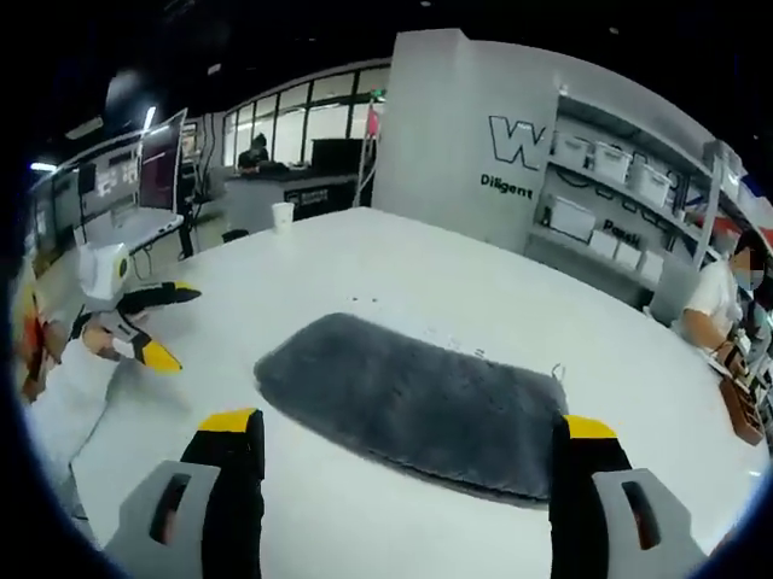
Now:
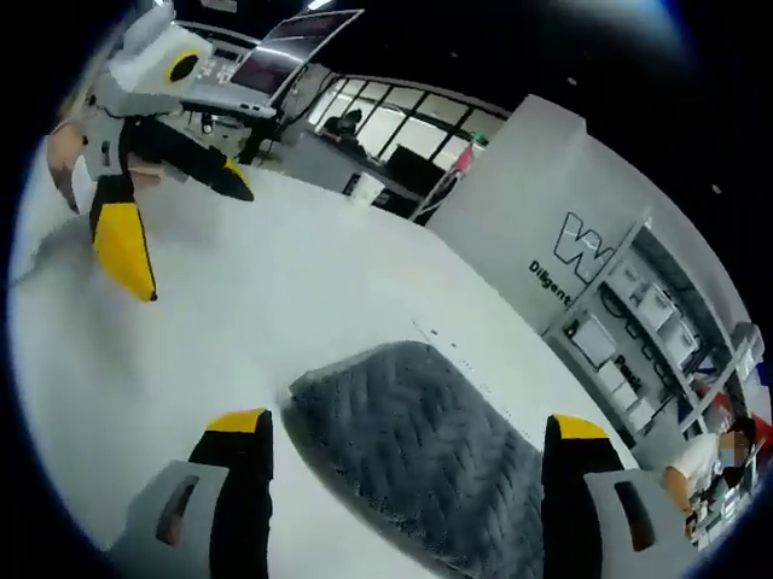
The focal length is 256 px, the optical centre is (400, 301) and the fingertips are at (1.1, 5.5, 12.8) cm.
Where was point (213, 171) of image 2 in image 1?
[170, 298]
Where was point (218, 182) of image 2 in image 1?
[176, 301]
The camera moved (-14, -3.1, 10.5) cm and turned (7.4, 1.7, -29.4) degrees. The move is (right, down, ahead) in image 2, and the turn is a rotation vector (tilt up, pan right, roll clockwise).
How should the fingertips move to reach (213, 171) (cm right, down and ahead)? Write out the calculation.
In image 1: (170, 298)
Lens distortion: too large to triangulate
Estimated depth ≈ 15.3 cm
Right of the camera ≈ -16.0 cm
Down from the camera ≈ -11.1 cm
From the fingertips = (right, down, depth) − fingertips = (-16.0, -11.1, 15.3) − (1.1, 5.5, 12.8) = (-17.1, -16.6, 2.5) cm
Between the fingers? no
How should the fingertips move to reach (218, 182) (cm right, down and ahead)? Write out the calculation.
In image 1: (176, 301)
Lens distortion: too large to triangulate
Estimated depth ≈ 16.2 cm
Right of the camera ≈ -15.8 cm
Down from the camera ≈ -10.3 cm
From the fingertips = (right, down, depth) − fingertips = (-15.8, -10.3, 16.2) − (1.1, 5.5, 12.8) = (-16.9, -15.8, 3.4) cm
Between the fingers? no
